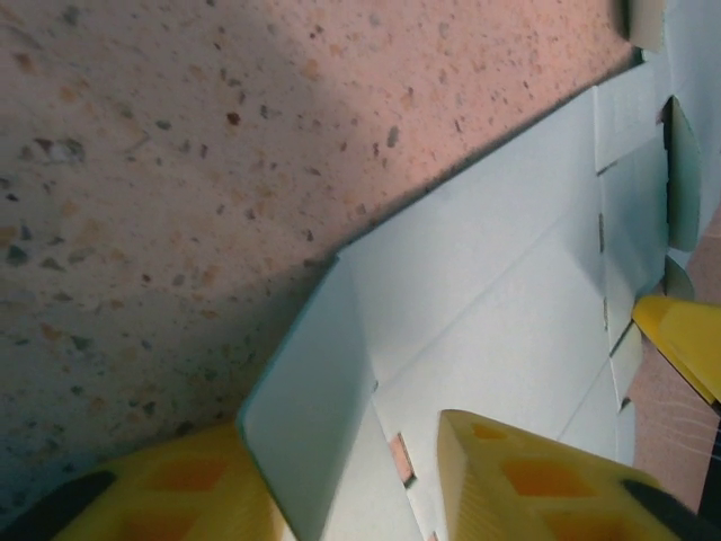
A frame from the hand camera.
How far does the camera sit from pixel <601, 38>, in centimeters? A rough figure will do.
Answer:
18 cm
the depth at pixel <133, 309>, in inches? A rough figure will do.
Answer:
3 in
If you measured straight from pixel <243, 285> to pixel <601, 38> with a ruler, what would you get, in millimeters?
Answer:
182 mm
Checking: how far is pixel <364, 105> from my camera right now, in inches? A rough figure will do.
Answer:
4 in
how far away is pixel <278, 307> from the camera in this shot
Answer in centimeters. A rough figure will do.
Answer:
9 cm
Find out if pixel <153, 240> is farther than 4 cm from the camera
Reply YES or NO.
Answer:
YES
